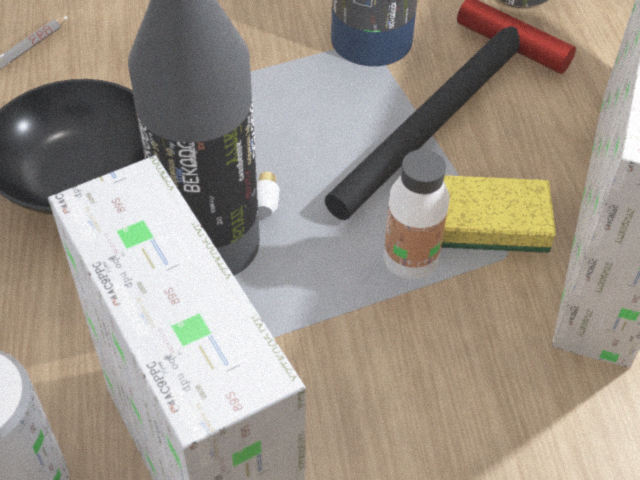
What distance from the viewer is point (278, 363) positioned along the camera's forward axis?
458 millimetres

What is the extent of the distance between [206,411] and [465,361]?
0.301 metres

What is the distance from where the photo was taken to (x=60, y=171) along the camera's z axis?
80.0cm

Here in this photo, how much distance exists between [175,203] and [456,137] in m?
0.379

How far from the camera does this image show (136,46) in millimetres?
598

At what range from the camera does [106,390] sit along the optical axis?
681 millimetres

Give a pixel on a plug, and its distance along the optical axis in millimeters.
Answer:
(267,194), 766 millimeters

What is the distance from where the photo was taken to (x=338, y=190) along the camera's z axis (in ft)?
2.506

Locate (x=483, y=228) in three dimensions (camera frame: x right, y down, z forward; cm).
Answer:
(12.4, -0.9, 74.4)

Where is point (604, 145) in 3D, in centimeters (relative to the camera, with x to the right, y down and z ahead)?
(20.4, -6.8, 70.6)

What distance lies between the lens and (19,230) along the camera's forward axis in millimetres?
767

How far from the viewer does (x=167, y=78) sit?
23.12 inches

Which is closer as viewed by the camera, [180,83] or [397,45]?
[180,83]

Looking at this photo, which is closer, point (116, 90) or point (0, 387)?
point (0, 387)

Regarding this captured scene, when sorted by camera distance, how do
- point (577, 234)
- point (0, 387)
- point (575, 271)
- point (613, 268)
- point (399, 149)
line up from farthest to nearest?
point (399, 149) > point (577, 234) > point (575, 271) > point (613, 268) > point (0, 387)

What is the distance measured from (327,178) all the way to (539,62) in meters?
0.234

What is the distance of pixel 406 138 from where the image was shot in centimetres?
80.0

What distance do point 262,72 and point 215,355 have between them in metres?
0.469

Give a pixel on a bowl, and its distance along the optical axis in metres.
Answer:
[65, 139], 0.822 metres
